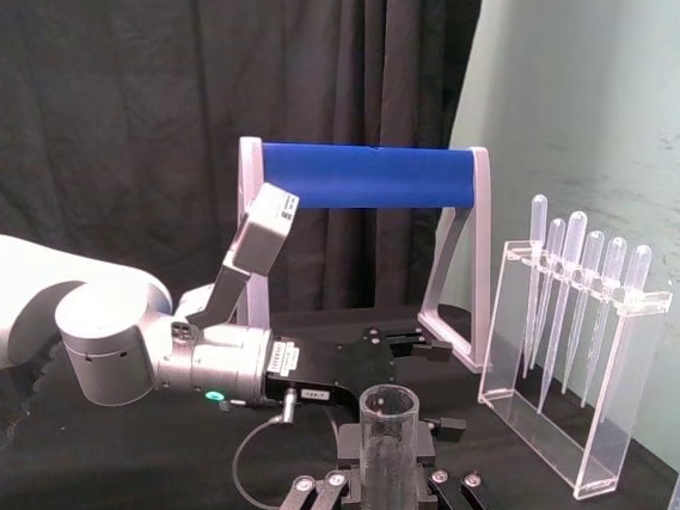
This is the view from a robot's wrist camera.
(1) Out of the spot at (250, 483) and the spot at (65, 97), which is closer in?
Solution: spot at (250, 483)
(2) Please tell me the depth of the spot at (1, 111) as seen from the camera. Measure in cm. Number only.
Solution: 113.7
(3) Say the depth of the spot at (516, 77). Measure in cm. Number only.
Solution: 106.9
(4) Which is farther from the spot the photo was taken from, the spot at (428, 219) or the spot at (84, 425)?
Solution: spot at (428, 219)
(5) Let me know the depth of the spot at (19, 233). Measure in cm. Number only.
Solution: 121.9
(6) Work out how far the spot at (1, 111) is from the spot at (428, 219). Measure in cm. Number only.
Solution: 102.8
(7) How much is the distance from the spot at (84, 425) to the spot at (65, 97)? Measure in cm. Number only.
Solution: 92.9
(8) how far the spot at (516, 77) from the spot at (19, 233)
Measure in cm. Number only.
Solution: 127.7
